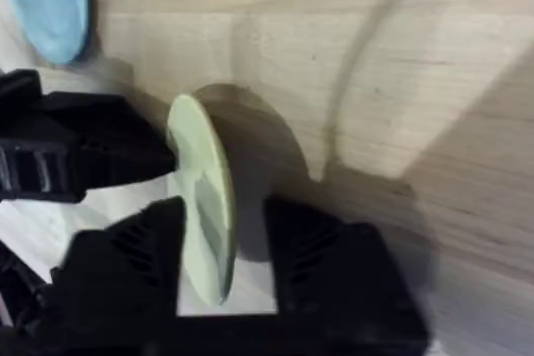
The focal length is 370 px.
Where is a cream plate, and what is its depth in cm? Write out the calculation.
Pixel: (205, 224)
Edge pixels: (185, 94), (218, 304)
Apparent span = √((218 − 185)² + (304 − 94)²) = 213 px
Real span ≈ 10.5 cm
Distance from the camera = focal length × real span / apparent span = 370 × 10.5 / 213 = 18.2 cm
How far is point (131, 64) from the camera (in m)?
0.246
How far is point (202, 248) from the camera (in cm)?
20.4
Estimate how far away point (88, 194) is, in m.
0.369
